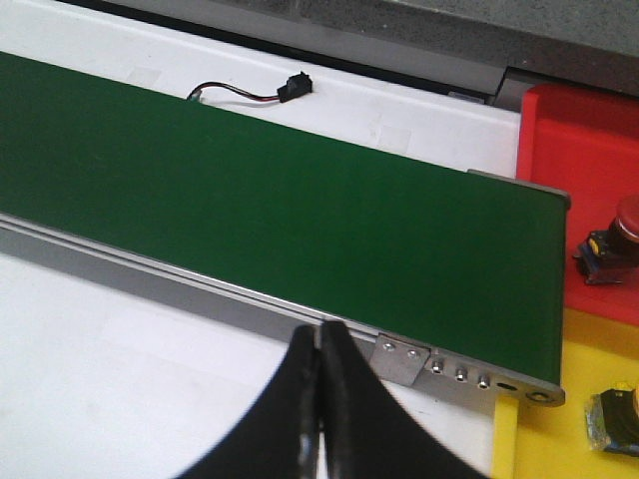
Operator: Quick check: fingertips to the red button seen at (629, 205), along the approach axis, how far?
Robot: ~24.3 centimeters
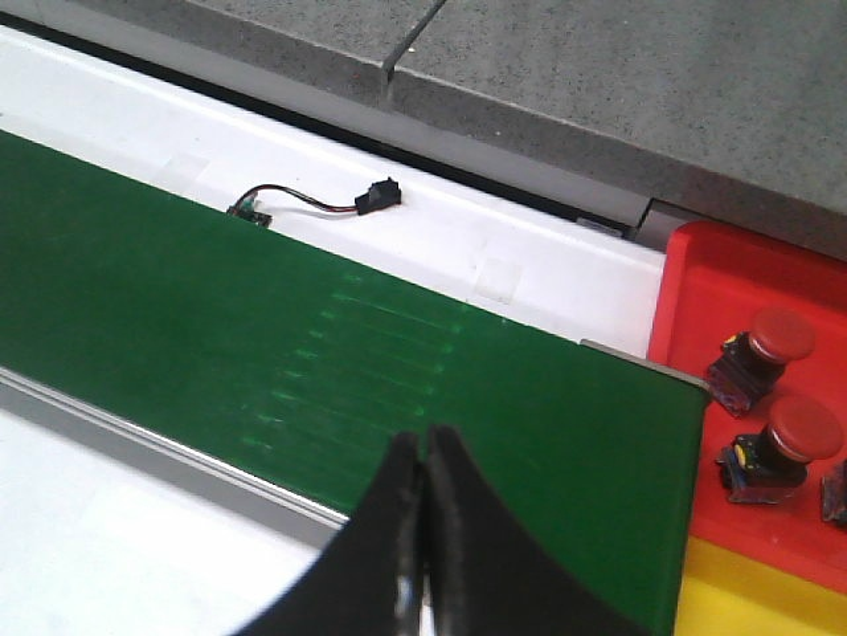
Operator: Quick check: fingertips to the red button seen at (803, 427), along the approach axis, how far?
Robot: ~21.3 centimeters
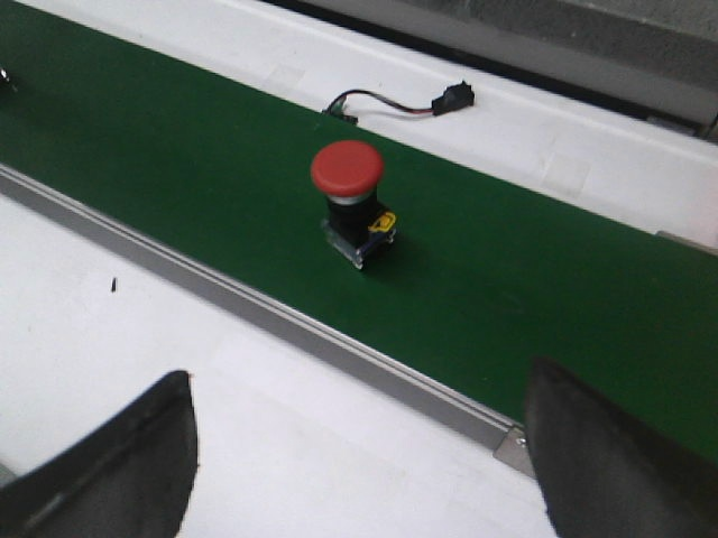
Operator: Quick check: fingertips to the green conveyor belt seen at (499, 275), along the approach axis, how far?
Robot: ~20.9 centimeters
